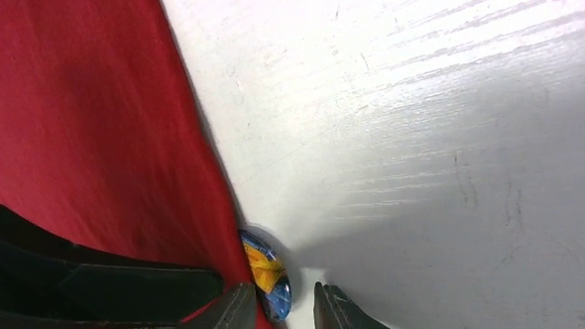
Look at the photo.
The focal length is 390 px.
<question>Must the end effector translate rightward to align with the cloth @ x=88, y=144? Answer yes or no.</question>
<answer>No</answer>
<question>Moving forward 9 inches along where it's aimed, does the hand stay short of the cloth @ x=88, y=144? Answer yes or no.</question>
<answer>No</answer>
